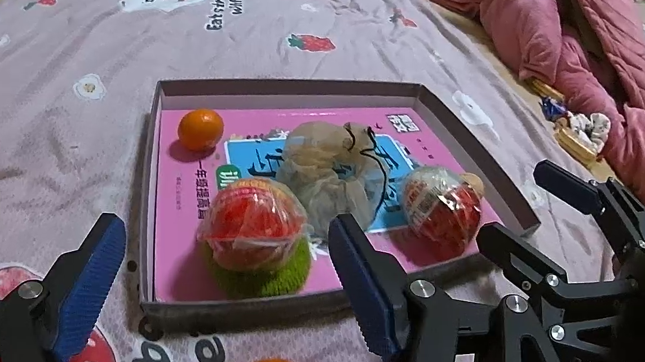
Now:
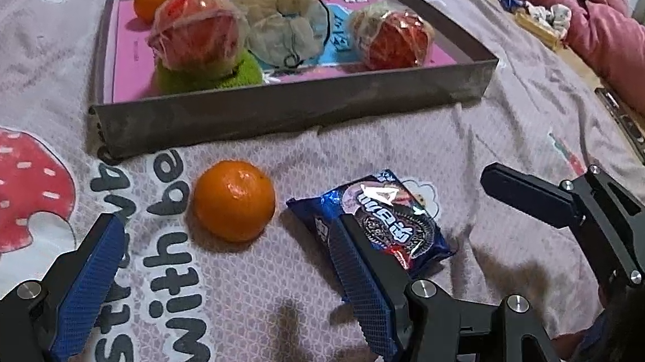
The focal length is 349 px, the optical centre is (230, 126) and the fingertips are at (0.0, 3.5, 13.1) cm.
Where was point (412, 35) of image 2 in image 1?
[466, 217]
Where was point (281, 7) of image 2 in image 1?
[337, 162]
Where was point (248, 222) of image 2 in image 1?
out of view
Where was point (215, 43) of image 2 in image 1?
[272, 259]
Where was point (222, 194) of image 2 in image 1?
out of view
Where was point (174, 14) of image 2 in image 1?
[233, 223]
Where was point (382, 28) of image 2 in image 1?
[437, 207]
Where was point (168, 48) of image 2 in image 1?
[223, 254]
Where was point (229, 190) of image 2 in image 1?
out of view
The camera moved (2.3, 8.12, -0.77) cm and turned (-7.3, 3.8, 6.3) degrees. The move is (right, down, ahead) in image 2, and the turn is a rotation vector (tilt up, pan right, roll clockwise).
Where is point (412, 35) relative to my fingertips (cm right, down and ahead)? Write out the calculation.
Match in image 1: (466, 217)
Lens distortion: too large to triangulate
Depth ≈ 20.9 cm
Right of the camera ≈ 12.5 cm
Down from the camera ≈ -6.3 cm
Offset = (right, down, depth) - fingertips = (12.5, -6.3, 20.9) - (0.0, 3.5, 13.1) = (12.5, -9.8, 7.8) cm
Would the fingertips close on that exact spot? no
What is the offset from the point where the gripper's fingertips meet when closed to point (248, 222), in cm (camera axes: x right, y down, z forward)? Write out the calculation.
Match in image 1: out of view, so can't triangulate
Depth ≈ 15.3 cm
Right of the camera = (x - centre x) × depth / focal length = (248 - 230) × 15.3 / 349 = 0.8 cm
Down from the camera = (y - centre y) × depth / focal length = (222 - 126) × 15.3 / 349 = 4.2 cm
Offset = (right, down, depth) - fingertips = (0.8, 4.2, 15.3) - (0.0, 3.5, 13.1) = (0.8, 0.7, 2.2) cm
Would the fingertips close on that exact spot? no
